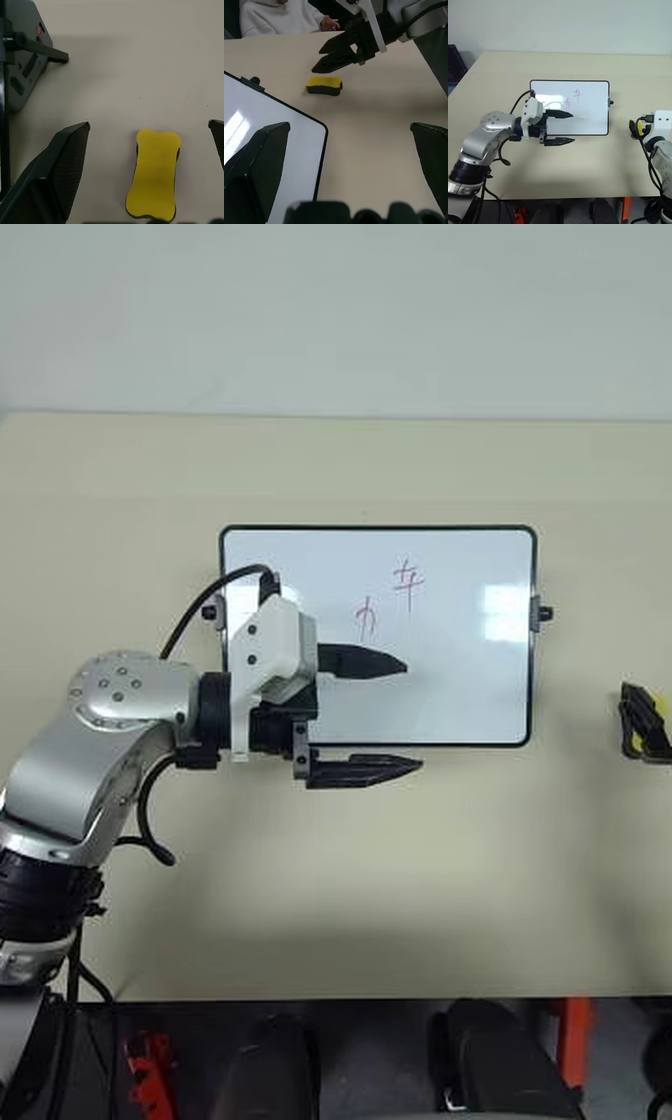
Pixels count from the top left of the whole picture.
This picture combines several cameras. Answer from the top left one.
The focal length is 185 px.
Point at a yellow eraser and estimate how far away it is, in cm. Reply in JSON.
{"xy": [154, 187], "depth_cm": 14.2}
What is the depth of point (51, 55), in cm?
18.5
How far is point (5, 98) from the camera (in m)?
0.147
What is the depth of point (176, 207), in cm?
13.7
